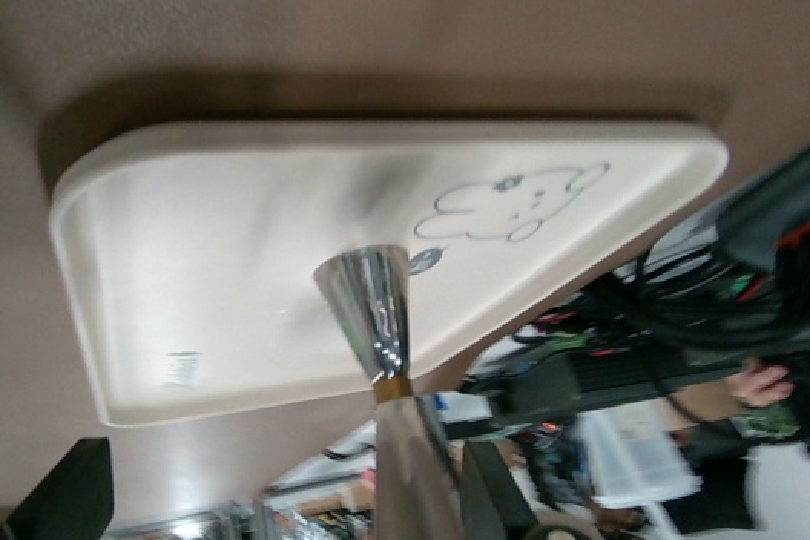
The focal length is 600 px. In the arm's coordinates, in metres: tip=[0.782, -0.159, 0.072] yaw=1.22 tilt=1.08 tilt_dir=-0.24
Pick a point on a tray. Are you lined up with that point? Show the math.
Tray: pixel (229, 276)
Where the gripper would land, going straight down: (241, 229)
Offset right in the picture: about -0.010 m
Offset up in the picture: about -0.037 m
Picture right, in the arm's axes = (cos(yaw), sin(yaw)) = (cos(1.22), sin(1.22)) = (0.344, 0.939)
Picture up, in the arm's axes = (-sin(yaw), cos(yaw)) = (-0.939, 0.344)
Move = offset right * picture right + offset up * picture up = -0.010 * (0.344, 0.939) + (-0.037) * (-0.939, 0.344) = (0.031, -0.022) m
New position = tip + move = (0.782, -0.159) + (0.031, -0.022) = (0.813, -0.181) m
Length of the move = sqrt(0.031^2 + (-0.022)^2) = 0.038 m
Lined up (within 0.02 m)? 0.038 >= 0.02, so no
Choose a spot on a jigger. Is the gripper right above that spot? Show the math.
Jigger: pixel (375, 313)
Where the gripper would land, going straight down: (241, 229)
Offset right in the picture: about 0.043 m
Offset up in the picture: about -0.049 m
Picture right, in the arm's axes = (cos(yaw), sin(yaw)) = (cos(1.22), sin(1.22)) = (0.344, 0.939)
Picture up, in the arm's axes = (-sin(yaw), cos(yaw)) = (-0.939, 0.344)
Move = offset right * picture right + offset up * picture up = 0.043 * (0.344, 0.939) + (-0.049) * (-0.939, 0.344) = (0.061, 0.024) m
New position = tip + move = (0.782, -0.159) + (0.061, 0.024) = (0.843, -0.135) m
Length of the move = sqrt(0.061^2 + 0.024^2) = 0.066 m
Lined up (within 0.02 m)? 0.066 >= 0.02, so no
